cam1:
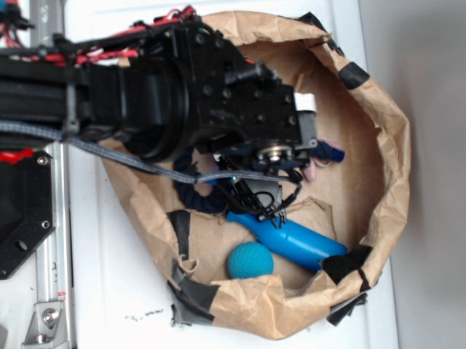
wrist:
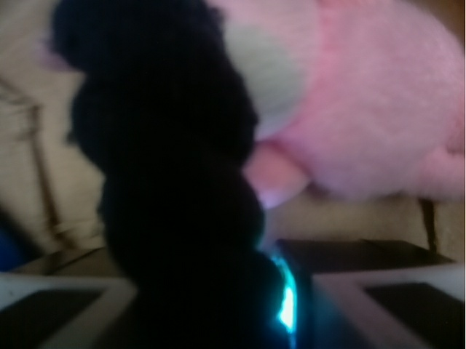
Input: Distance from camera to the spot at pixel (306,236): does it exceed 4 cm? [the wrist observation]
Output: Yes
